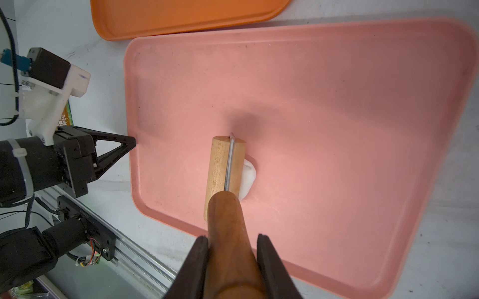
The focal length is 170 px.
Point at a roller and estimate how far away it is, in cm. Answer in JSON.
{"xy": [218, 168], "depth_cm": 17.2}
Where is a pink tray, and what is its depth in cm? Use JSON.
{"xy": [337, 90], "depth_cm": 17.3}
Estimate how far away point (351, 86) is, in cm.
16.8
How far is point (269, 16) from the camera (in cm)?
17.8
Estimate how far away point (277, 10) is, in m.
0.175
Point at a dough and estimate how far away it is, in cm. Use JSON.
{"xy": [248, 175], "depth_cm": 20.6}
